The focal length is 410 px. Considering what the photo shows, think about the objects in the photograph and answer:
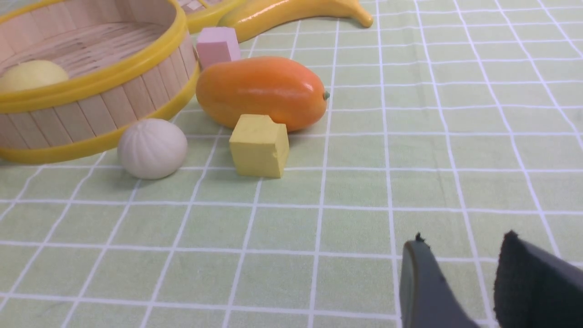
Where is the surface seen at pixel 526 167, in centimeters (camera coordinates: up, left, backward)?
(0.3, -16.7, -30.7)

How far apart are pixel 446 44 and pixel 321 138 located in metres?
0.197

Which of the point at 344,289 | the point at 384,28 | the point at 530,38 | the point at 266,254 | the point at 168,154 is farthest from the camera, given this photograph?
the point at 384,28

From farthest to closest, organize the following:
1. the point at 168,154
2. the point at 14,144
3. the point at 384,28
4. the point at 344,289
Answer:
the point at 384,28 > the point at 14,144 > the point at 168,154 > the point at 344,289

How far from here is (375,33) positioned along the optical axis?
18.82 inches

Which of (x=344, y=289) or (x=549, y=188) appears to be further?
(x=549, y=188)

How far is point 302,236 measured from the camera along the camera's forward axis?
0.919 ft

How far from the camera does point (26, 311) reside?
0.847 ft

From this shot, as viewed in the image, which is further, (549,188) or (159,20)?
(159,20)

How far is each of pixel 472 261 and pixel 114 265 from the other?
232 millimetres

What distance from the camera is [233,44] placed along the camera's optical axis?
1.399 ft

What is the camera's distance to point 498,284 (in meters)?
0.109

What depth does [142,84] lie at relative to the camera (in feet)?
1.164

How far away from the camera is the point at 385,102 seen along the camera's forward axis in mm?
381

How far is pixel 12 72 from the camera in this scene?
35.6cm

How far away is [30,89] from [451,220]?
329mm

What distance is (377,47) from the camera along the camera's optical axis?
0.455 m

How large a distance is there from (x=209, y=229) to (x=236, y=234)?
2.0cm

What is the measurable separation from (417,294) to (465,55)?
39.3 centimetres

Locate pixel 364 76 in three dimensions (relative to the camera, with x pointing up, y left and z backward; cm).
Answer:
(9.6, -6.4, -41.7)

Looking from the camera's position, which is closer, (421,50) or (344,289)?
(344,289)

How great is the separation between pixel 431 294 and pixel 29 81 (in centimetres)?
37.5

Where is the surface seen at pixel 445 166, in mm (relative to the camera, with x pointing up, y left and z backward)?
(4, -111, -316)
